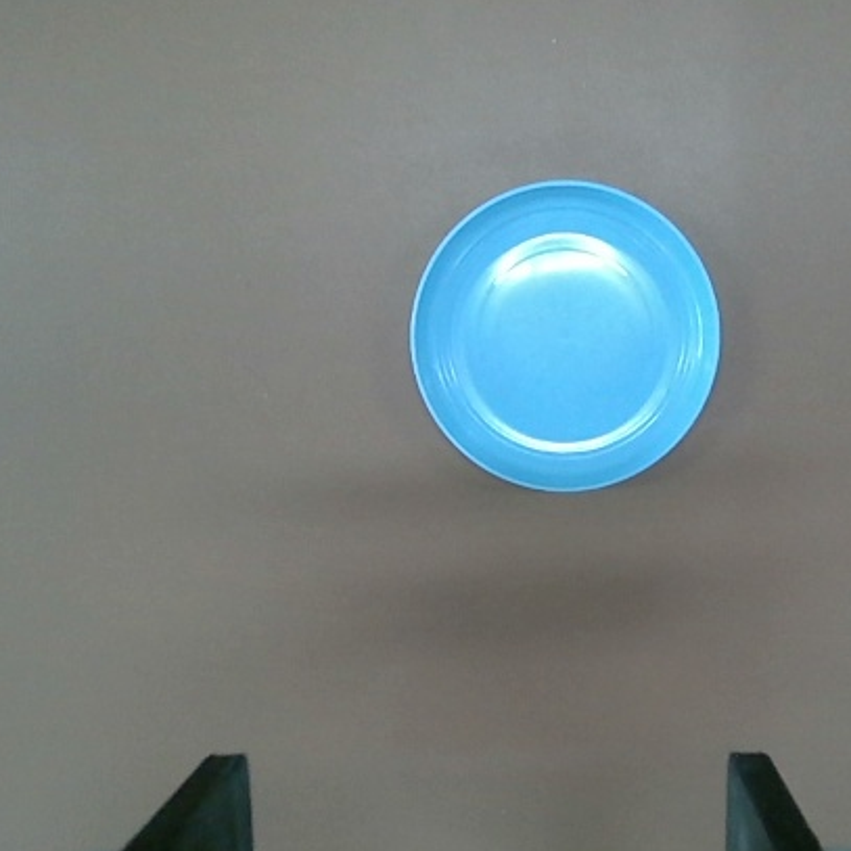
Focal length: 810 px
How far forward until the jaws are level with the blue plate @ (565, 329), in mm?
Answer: 378 millimetres in the pointing direction.
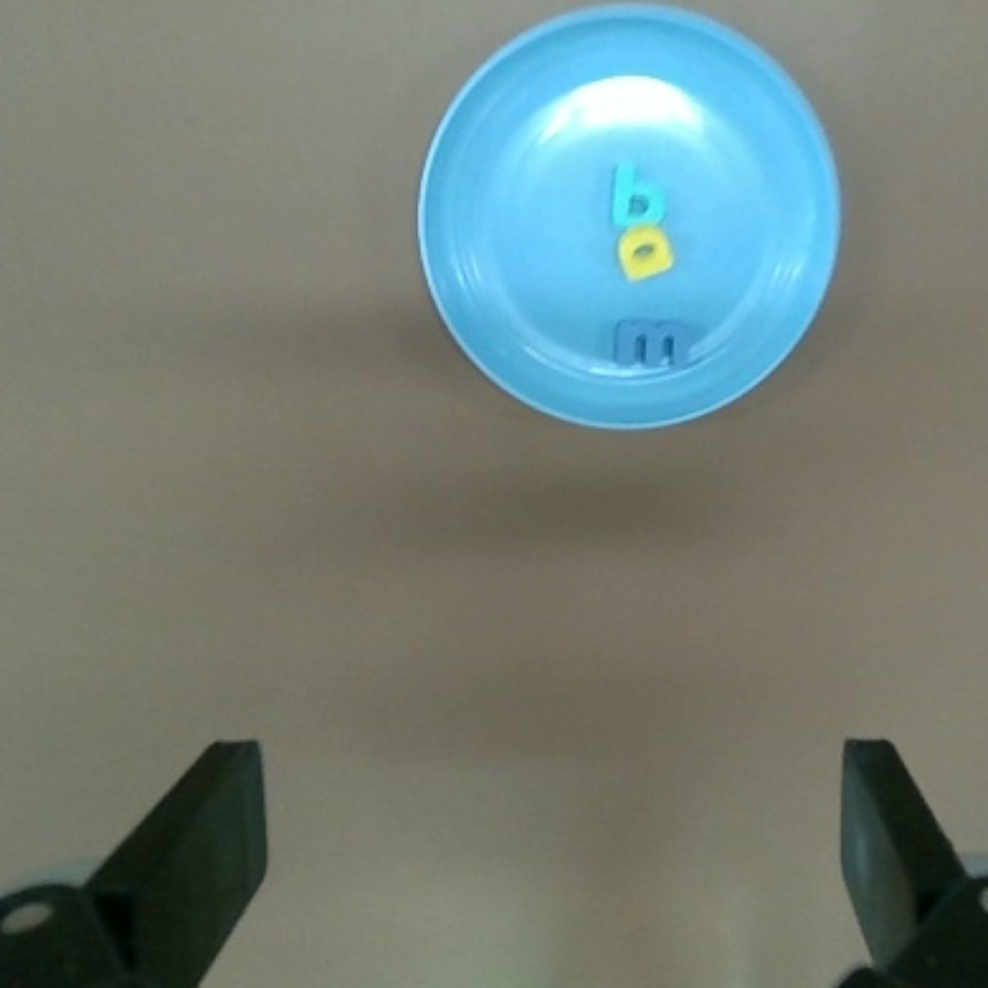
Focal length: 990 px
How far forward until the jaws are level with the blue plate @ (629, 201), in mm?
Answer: 320 millimetres in the pointing direction.
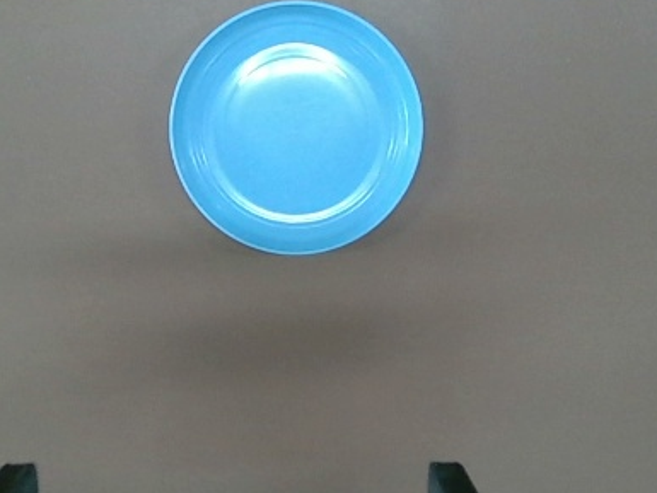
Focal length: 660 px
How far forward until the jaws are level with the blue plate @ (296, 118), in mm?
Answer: 375 millimetres in the pointing direction.
